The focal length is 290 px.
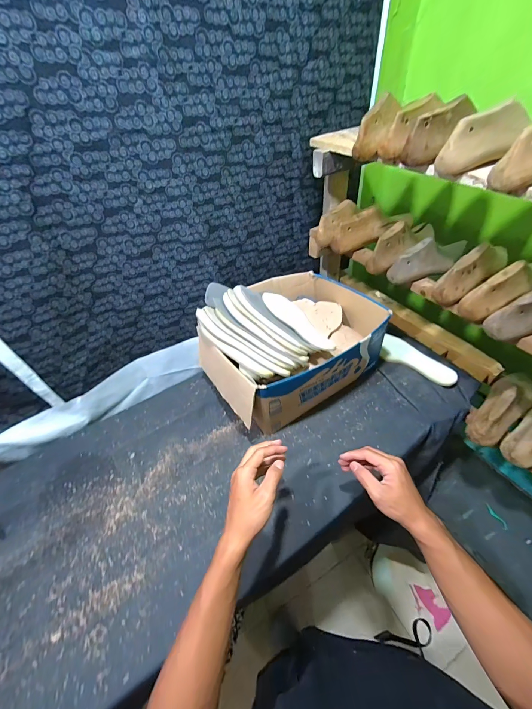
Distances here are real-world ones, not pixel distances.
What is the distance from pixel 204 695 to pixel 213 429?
42.6 centimetres

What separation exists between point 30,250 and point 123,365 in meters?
0.369

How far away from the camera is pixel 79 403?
2.620 feet

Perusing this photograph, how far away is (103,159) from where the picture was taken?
55.4cm

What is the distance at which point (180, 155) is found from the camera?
60.8cm

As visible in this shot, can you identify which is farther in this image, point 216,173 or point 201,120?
point 216,173

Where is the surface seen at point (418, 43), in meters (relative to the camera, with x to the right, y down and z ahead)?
(0.381, -0.777, 0.719)

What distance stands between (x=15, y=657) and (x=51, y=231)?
71.1 centimetres

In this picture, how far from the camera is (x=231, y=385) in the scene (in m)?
0.579

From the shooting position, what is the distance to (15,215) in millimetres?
528

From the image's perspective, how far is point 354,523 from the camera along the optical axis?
1.082 metres

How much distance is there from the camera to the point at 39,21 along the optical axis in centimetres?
42.7

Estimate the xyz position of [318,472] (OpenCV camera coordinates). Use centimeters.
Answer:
(10.3, 23.3, 57.0)

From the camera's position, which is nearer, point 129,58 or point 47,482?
point 129,58

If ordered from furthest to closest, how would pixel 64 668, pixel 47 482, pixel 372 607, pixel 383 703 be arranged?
1. pixel 372 607
2. pixel 47 482
3. pixel 64 668
4. pixel 383 703

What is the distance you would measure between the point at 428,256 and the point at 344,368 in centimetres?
29.8

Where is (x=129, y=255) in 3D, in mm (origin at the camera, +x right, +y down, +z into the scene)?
(-323, -234, 681)

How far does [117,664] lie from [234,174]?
926mm

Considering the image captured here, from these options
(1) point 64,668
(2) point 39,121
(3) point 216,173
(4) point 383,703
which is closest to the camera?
(4) point 383,703

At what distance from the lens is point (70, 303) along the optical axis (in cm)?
66.6

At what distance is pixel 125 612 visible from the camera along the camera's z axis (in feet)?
1.461

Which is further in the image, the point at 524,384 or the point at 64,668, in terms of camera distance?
the point at 524,384

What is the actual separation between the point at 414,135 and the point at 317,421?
56.0 cm
